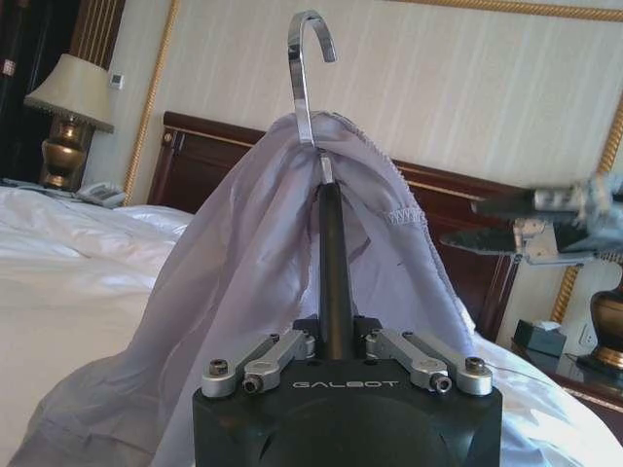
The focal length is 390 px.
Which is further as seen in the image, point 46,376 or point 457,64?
point 457,64

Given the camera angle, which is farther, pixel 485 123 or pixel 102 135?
pixel 102 135

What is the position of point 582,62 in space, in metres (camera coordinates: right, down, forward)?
(1.140, -0.744, 1.613)

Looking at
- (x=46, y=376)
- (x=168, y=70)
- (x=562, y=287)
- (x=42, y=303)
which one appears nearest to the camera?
(x=46, y=376)

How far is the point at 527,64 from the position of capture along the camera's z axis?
5.496 feet

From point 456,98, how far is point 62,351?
1788mm

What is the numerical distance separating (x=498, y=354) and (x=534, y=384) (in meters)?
0.124

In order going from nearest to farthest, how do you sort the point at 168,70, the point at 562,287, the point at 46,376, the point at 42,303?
the point at 46,376 → the point at 42,303 → the point at 562,287 → the point at 168,70

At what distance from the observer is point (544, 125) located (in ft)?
5.394

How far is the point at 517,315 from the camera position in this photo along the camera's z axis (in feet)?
5.348

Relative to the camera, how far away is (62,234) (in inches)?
41.21

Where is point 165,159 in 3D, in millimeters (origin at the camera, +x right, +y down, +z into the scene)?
(-828, -444, 2147)

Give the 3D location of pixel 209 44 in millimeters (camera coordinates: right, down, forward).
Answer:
(-589, -1102, 2165)

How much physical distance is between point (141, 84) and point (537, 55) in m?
2.121

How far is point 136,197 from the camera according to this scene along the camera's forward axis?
2.281 m

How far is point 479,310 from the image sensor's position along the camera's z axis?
1648 millimetres

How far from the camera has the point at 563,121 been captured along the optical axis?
1623mm

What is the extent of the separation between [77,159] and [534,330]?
2431 mm

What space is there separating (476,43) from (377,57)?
17.82 inches

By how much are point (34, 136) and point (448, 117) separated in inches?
123.39

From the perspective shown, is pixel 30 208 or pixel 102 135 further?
pixel 102 135

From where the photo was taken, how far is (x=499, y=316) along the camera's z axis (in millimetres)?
1625

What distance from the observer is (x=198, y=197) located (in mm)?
2102
